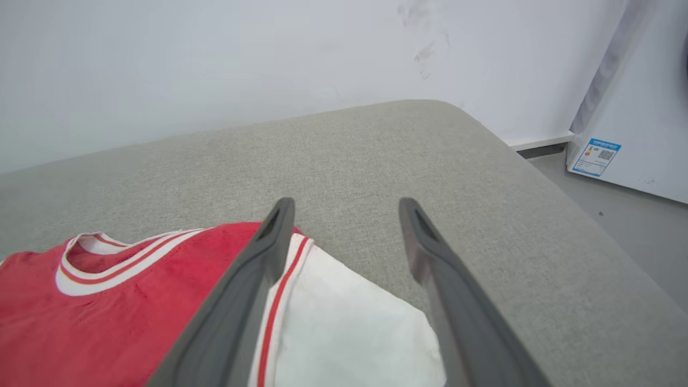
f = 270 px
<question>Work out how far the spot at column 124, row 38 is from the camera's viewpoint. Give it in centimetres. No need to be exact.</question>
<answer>47</answer>
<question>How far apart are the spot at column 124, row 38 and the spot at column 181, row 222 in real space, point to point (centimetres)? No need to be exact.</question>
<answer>45</answer>
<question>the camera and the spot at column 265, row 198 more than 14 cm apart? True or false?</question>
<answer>True</answer>
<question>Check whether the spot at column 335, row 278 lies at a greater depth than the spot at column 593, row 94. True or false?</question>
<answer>False</answer>
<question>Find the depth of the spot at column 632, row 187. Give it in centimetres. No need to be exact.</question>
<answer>70</answer>
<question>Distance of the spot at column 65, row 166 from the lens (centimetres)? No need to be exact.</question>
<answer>38</answer>
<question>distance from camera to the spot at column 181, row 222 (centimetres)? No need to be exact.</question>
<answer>26</answer>
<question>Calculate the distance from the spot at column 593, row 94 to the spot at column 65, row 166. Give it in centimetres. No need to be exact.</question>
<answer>119</answer>
